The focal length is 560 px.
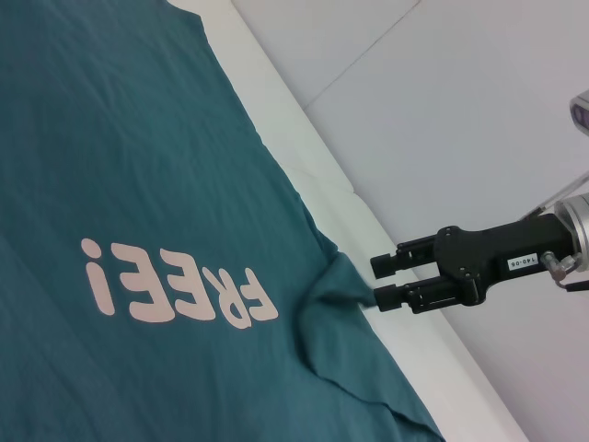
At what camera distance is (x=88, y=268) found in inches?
11.87

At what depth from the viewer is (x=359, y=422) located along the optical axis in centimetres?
42.2

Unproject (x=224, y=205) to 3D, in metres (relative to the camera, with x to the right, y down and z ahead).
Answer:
(-0.055, -0.016, 0.479)

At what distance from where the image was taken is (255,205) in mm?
529

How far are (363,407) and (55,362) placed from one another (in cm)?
26.5

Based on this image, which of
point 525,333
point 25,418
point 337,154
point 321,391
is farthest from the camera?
point 337,154

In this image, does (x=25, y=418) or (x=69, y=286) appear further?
(x=69, y=286)

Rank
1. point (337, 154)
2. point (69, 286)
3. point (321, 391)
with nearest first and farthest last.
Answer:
point (69, 286)
point (321, 391)
point (337, 154)

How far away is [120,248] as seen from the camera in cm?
33.4

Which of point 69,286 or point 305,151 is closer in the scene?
point 69,286

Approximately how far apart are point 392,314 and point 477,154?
30.4cm

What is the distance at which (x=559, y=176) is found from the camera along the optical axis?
2.488 ft

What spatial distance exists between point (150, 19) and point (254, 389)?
0.451 metres

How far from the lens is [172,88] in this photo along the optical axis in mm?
555

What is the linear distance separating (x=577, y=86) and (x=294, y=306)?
53.5 cm

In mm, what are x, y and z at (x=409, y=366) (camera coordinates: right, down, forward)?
(124, 146, 580)

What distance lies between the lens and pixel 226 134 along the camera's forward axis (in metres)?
0.589

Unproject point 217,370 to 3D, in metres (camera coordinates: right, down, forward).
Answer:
(-0.042, 0.086, 0.332)

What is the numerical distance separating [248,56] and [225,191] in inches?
18.31

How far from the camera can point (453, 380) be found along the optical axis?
26.13 inches

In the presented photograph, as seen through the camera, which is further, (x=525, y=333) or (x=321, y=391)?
(x=525, y=333)

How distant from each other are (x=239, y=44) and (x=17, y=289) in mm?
724

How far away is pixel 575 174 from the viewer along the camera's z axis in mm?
751
